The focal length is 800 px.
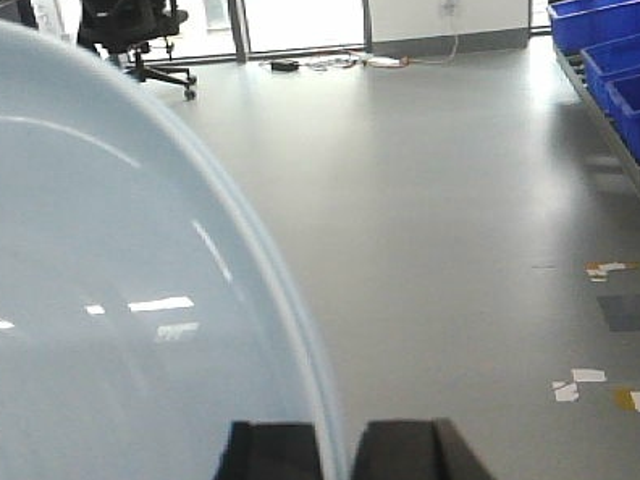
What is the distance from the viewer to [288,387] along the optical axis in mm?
127

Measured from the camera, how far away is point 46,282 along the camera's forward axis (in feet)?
0.508

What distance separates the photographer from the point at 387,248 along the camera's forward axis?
2.480m

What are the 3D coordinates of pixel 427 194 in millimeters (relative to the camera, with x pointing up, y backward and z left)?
(162, -2832, -382)

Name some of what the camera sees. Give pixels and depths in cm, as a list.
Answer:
- large round shallow plastic plate (29,387): 15.5 cm

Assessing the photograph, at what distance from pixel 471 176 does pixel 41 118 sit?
2857 millimetres

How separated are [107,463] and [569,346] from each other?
1.850 meters

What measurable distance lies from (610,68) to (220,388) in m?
3.112

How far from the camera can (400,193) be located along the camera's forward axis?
9.442 ft

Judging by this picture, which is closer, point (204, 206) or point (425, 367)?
point (204, 206)

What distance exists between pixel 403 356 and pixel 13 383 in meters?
1.802

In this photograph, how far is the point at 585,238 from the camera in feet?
7.783

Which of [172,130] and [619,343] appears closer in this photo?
[172,130]

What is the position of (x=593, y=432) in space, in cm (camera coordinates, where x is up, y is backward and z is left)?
(-38.7, -159.4, -55.1)

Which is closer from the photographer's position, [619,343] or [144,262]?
[144,262]

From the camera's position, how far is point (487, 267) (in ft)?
7.485

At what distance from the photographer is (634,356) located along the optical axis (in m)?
1.811

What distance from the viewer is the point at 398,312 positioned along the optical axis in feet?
6.925
